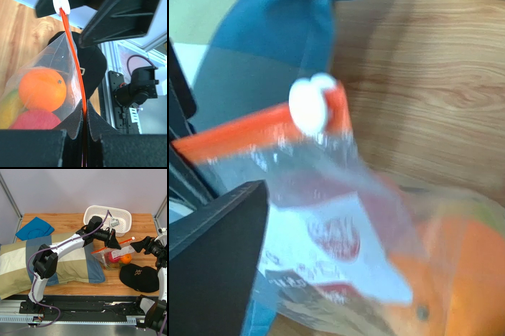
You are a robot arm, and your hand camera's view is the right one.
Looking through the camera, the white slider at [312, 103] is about 146 mm away.
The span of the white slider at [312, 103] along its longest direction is 19 mm.
